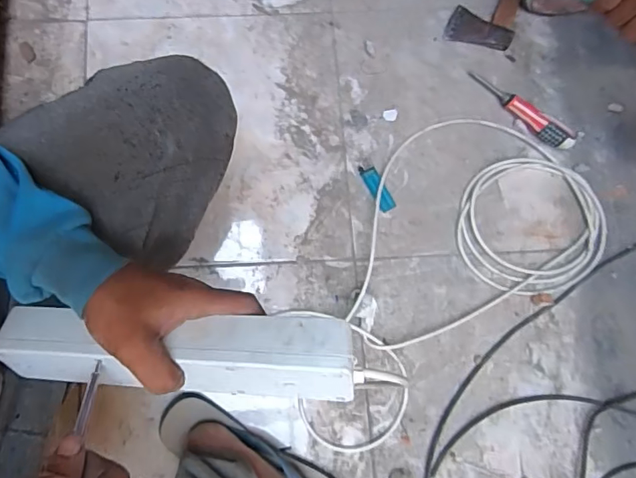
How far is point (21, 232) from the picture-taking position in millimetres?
313

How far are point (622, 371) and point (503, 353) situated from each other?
17.0cm

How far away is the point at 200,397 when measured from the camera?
0.677 m

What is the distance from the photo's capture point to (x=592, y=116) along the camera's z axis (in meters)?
0.836

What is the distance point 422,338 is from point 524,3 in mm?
547

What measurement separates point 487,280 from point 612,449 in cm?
27.4

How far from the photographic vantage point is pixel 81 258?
0.326 metres

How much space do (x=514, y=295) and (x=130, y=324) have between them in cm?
60.9

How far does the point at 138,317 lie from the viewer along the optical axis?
319 mm

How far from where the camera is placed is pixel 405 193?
2.507 feet

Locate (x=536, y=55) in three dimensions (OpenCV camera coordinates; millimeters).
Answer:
(343, -298, 819)

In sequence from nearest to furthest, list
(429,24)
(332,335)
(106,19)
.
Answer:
(332,335) → (106,19) → (429,24)

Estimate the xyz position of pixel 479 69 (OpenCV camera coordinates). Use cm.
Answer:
(24.8, -27.0, 79.2)

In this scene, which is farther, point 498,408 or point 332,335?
point 498,408

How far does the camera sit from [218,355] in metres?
0.334

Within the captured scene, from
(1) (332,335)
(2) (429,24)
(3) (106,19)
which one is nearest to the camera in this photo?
(1) (332,335)

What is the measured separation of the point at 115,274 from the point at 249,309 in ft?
0.325

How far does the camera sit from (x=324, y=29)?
29.75 inches

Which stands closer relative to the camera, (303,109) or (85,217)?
(85,217)

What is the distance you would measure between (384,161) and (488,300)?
247mm

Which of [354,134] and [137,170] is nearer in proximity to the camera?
[137,170]

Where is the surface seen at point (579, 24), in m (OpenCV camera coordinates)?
(0.411, -0.348, 0.824)

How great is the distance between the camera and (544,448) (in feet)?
2.522
